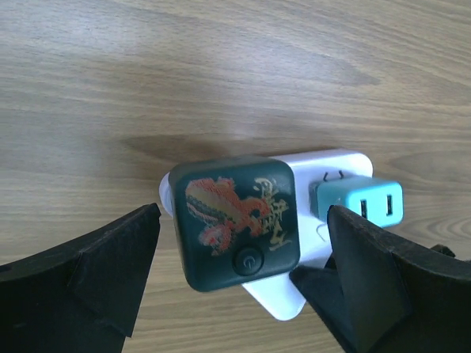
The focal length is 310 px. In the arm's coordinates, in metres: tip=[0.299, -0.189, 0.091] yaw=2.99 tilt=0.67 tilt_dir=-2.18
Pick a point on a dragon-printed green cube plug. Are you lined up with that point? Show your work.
Dragon-printed green cube plug: pixel (234, 208)
Where the gripper would land if it went straight down: (243, 211)
Offset right in the picture ≈ -0.006 m
Offset up in the picture ≈ 0.005 m
Picture right, in the arm's axes = (cos(yaw), sin(yaw)) = (cos(2.99), sin(2.99)) = (-0.989, 0.151)
Picture up, in the arm's axes = (-sin(yaw), cos(yaw)) = (-0.151, -0.989)
Move = offset right × picture right + offset up × picture up = -0.006 × (-0.989, 0.151) + 0.005 × (-0.151, -0.989) = (0.005, -0.006) m
New position = tip + move = (0.299, -0.189) + (0.005, -0.006) = (0.304, -0.195) m
Distance to move = √(0.005² + (-0.006)²) = 0.008 m
Lined up (within 0.02 m)? 0.008 < 0.02, so yes
